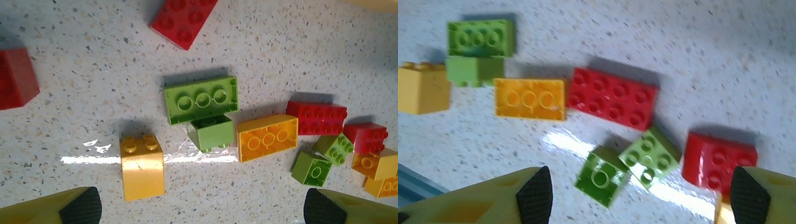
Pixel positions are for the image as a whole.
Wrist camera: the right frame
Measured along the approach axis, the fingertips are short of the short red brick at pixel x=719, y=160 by 80 millimeters.
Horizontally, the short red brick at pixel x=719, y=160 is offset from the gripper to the right.
